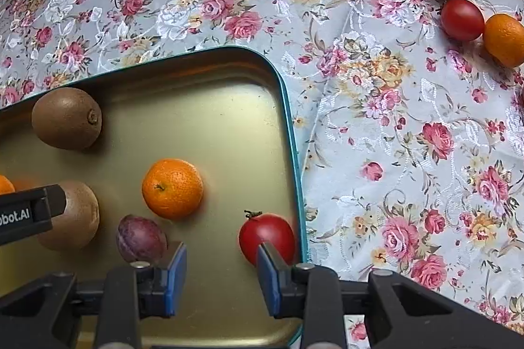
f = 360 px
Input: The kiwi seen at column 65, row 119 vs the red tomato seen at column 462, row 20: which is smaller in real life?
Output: red tomato
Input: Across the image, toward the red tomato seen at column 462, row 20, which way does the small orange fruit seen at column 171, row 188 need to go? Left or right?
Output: right
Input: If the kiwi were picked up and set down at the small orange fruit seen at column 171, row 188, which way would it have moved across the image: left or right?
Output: right
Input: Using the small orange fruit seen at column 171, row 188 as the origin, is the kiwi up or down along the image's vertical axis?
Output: up
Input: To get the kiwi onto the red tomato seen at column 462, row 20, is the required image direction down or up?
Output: up
